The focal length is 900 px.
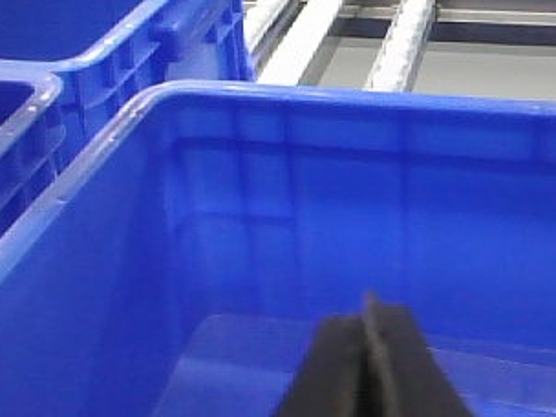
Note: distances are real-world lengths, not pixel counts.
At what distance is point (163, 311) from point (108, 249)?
0.08 metres

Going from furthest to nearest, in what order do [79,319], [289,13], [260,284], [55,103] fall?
[289,13] → [260,284] → [55,103] → [79,319]

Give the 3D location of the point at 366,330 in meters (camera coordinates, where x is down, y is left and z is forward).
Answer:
(0.015, -0.011, 0.110)

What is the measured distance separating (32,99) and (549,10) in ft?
2.58

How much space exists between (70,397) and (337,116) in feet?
0.62

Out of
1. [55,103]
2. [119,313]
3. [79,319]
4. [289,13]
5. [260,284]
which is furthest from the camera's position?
[289,13]

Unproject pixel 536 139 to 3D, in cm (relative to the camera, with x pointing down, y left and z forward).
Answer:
(-3.5, -13.2, 45.2)

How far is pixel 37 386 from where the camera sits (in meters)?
0.40

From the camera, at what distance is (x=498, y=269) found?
0.51m

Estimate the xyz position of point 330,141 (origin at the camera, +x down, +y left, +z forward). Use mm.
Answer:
(-36, -28, 487)

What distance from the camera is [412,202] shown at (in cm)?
49.4

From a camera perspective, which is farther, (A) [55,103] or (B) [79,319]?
(A) [55,103]

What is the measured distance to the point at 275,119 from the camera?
488 millimetres

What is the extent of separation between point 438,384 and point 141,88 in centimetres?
54.4

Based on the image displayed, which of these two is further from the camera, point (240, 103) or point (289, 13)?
point (289, 13)

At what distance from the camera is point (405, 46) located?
952 millimetres

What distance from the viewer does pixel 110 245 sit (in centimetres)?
45.3

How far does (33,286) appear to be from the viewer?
1.281 ft

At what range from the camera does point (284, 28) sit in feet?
3.52

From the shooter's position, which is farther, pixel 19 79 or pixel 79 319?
pixel 19 79

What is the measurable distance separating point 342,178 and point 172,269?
0.12 metres

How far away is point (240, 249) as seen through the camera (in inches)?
21.54

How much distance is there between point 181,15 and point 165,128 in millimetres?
179
